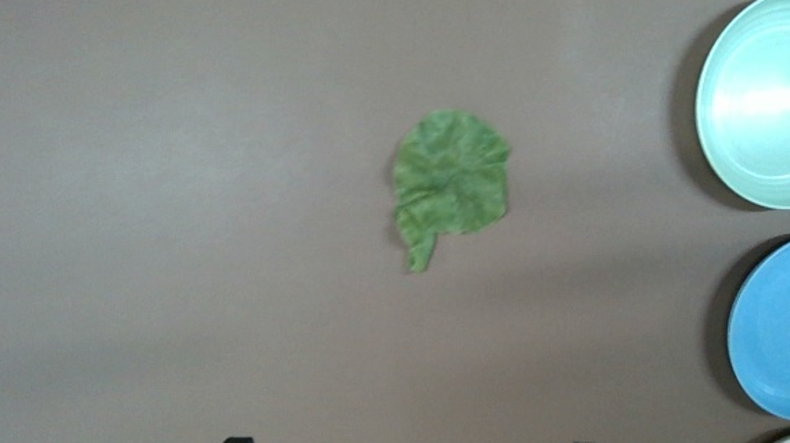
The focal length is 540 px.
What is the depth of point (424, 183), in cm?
49.2
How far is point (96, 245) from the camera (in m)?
0.482
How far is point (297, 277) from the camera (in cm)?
50.3
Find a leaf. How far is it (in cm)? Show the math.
Pixel: (451, 190)
Edges: (395, 190), (506, 190)
Apparent size = 506 - 395 = 111 px
Actual size ≈ 10.3 cm
Depth = focal length × actual size / apparent size = 540 × 10.3 / 111 = 50.1 cm
